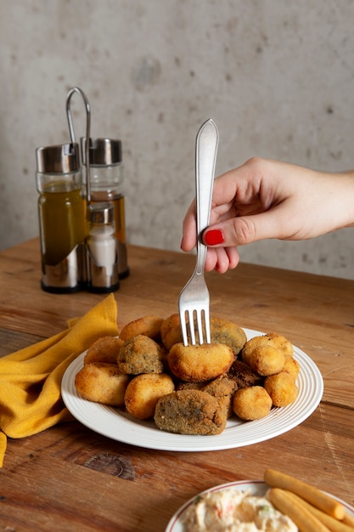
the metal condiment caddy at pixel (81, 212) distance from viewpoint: 111.8 cm
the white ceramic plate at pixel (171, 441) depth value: 75.3 cm
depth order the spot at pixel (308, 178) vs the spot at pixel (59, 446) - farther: the spot at pixel (308, 178)
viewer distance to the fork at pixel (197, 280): 87.1 cm
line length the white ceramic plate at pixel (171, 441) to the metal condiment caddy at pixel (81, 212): 42.9 cm
